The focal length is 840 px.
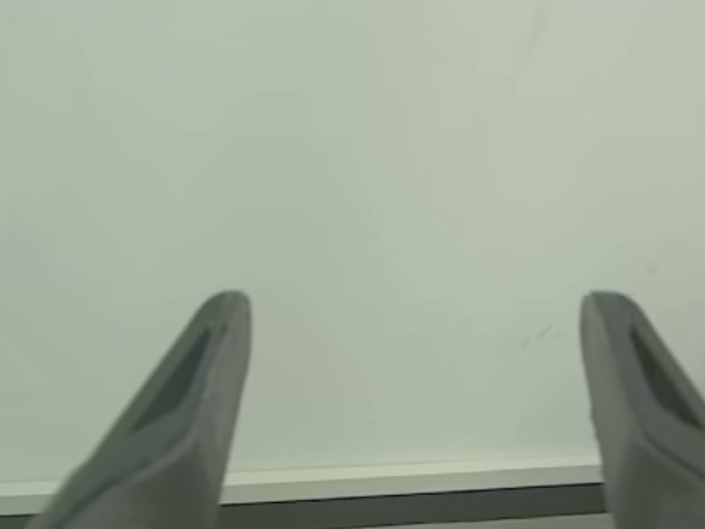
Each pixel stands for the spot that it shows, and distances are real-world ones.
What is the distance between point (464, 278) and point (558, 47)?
19.7 centimetres

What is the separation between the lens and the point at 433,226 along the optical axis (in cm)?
64.8

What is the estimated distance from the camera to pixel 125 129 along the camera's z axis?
0.578 meters

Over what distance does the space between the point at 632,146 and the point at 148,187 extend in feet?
1.206

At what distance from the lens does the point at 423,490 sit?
0.763 meters

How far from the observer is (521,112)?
24.03 inches

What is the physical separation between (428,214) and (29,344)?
318mm

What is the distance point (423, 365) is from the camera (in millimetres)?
711

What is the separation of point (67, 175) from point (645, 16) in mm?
427

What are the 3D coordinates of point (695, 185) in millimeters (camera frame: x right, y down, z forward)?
(282, -64, 663)

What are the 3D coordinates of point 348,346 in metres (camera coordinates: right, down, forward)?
(-0.001, 0.067, 0.690)

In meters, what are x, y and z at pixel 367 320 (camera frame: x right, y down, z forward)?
(0.014, 0.046, 0.680)

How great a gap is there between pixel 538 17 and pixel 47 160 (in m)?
0.356

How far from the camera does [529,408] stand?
0.750 metres

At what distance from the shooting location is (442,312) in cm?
68.7

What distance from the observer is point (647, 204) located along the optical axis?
664 mm

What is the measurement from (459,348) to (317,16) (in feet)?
0.997

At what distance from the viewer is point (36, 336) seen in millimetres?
646
